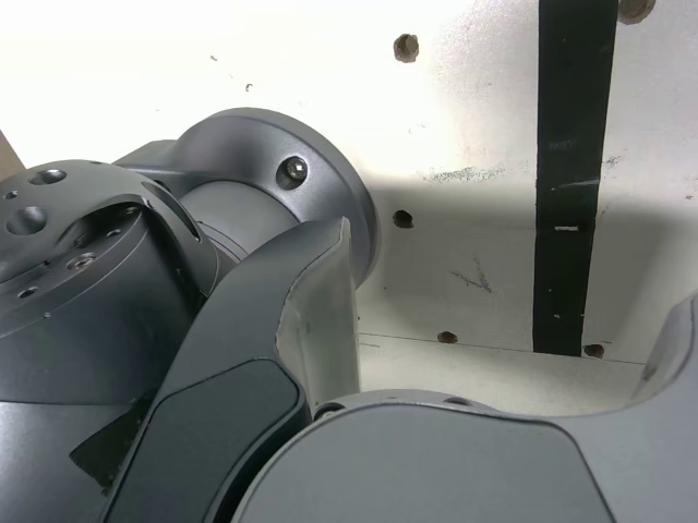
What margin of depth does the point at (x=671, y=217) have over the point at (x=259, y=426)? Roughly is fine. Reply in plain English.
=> Around 80 millimeters deeper.
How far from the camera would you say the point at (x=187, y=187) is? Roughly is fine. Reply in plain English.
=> The point at (x=187, y=187) sits about 176 millimeters away.
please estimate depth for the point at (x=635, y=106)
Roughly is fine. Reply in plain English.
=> About 128 millimeters.
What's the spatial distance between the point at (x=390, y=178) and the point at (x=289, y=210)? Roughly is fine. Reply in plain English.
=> Close to 43 millimeters.
